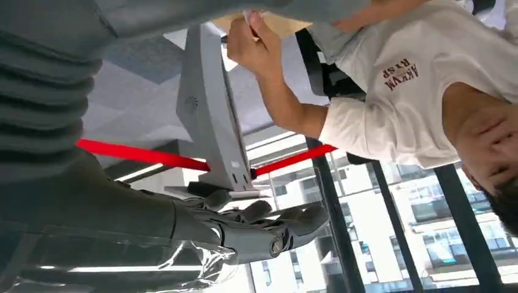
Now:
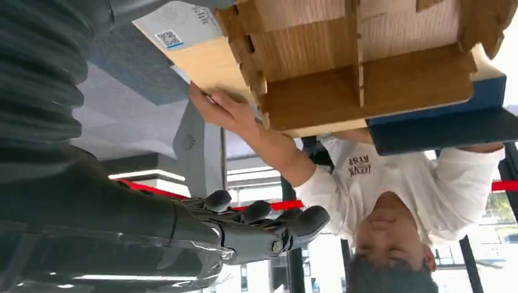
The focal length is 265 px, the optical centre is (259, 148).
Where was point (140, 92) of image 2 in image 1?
[136, 72]
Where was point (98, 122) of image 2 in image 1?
[107, 117]
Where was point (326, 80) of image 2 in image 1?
out of view
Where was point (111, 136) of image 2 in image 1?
[125, 130]
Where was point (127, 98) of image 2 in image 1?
[126, 82]
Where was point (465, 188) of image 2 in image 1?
out of view
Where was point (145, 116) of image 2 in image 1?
[151, 100]
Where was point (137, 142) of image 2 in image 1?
[152, 132]
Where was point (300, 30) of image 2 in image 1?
out of view
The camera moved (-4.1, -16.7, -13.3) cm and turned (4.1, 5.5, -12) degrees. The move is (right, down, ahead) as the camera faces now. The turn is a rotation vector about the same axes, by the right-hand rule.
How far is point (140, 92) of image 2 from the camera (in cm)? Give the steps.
In image 1: (136, 72)
Lens distortion: small
Without the rotation = (136, 72) rotated by (-4.1, -5.5, 12) degrees = (124, 62)
Disparity in y = 62 − 92 = -30 px
Pixels from centre = 62 − 148 = -86 px
Depth = (focal length × move down − pixels from centre × move ahead) / disparity = (265 × (-16.7) − (-86) × (-13.3)) / (-30) = (-4425.5 − 1143.8) / (-30) = -5569.3 / (-30) = 185.6 cm
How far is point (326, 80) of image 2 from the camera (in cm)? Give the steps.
In image 1: out of view, so can't triangulate
Depth ≈ 28.5 cm
